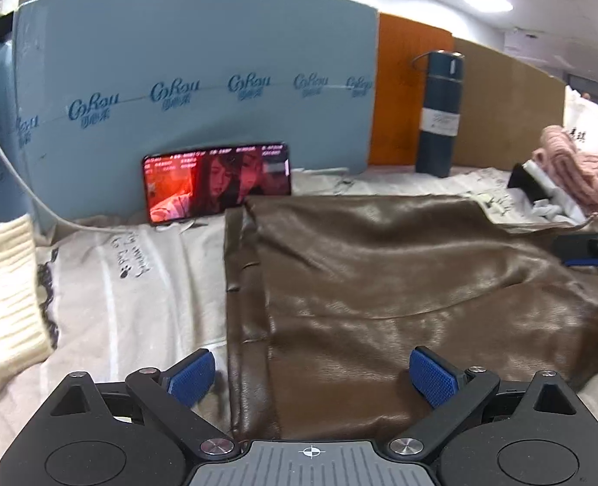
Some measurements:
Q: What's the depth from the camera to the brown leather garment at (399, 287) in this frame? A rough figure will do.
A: 8in.
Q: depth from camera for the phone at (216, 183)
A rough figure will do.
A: 13in.
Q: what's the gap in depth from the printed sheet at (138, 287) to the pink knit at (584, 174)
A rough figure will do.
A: 5in.
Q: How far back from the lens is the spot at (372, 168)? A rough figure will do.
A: 20in.
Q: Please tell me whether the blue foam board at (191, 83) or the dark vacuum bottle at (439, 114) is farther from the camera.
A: The dark vacuum bottle.
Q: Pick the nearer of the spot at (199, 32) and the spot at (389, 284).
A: The spot at (389, 284).
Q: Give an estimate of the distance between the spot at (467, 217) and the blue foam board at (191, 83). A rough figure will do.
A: 12in.
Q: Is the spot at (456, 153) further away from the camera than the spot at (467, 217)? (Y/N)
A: Y.
